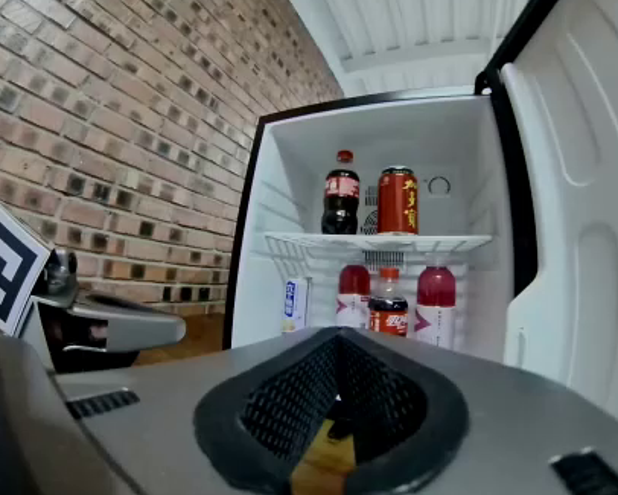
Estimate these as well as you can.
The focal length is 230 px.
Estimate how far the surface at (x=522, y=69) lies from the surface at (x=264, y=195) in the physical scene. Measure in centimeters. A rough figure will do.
about 41 centimeters

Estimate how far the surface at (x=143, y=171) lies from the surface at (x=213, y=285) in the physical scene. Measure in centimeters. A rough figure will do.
about 44 centimeters

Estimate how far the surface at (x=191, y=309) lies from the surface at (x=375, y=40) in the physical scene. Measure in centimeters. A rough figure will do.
about 220 centimeters

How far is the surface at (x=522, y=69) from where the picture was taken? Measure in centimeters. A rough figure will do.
about 13 centimeters

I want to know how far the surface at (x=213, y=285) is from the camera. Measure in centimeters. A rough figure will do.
about 83 centimeters

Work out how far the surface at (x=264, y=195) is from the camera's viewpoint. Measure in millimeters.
about 395 millimeters

